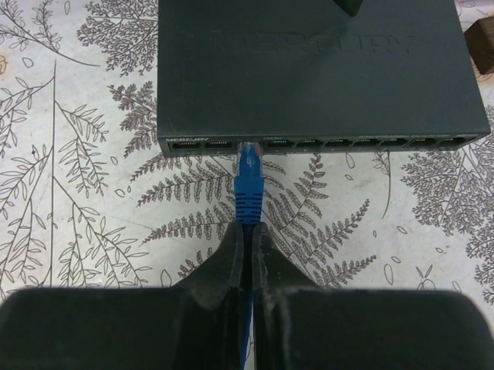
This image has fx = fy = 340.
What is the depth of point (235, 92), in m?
0.140
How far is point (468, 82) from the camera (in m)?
0.148
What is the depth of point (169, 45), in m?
0.143
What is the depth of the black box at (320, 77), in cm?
15.1
